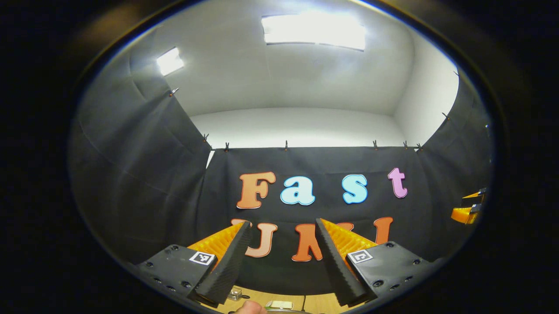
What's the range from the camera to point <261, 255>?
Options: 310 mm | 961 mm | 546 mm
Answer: 546 mm
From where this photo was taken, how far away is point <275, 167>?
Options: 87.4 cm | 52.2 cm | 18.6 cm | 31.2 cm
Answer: 87.4 cm
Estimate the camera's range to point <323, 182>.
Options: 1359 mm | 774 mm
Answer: 774 mm
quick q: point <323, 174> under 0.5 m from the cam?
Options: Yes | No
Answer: No
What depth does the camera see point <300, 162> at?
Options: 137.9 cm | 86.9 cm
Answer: 86.9 cm
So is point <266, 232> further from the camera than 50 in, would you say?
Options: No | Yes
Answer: No
